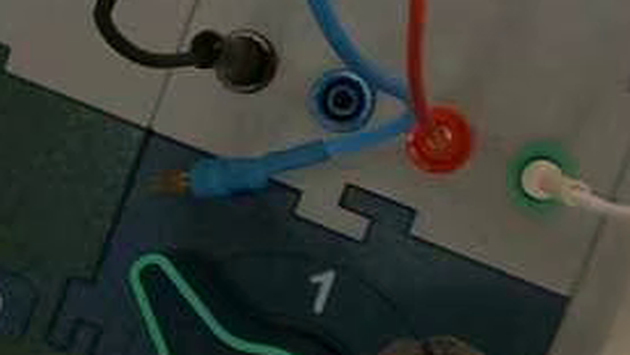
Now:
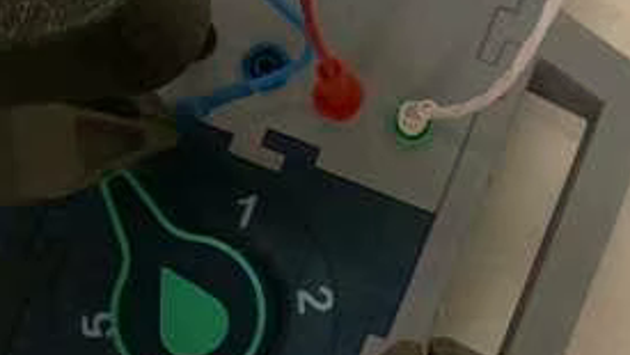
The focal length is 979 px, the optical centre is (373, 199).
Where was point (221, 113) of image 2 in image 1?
[284, 162]
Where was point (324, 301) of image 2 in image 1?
out of view
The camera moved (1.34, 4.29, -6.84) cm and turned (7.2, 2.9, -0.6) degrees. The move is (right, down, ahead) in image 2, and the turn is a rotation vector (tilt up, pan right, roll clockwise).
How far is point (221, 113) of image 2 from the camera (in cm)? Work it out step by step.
In image 1: (284, 162)
Lens distortion: small
With the camera's turn undone = (284, 162) rotated by (-7.2, -2.9, 0.6) degrees = (233, 284)
Disparity in y = 284 − 113 = 171 px
Pixels from centre = 284 − 199 = 85 px
Depth = (focal length × move down − pixels from centre × move ahead) ÷ disparity = (979 × 4.29 − 85 × (-6.84)) ÷ 171 = (4199.91 − (-581.4)) ÷ 171 = 4781.31 ÷ 171 = 28.0 cm
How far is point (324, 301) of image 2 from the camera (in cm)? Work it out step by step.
In image 1: out of view, so can't triangulate
Depth by eye ≈ 27.2 cm
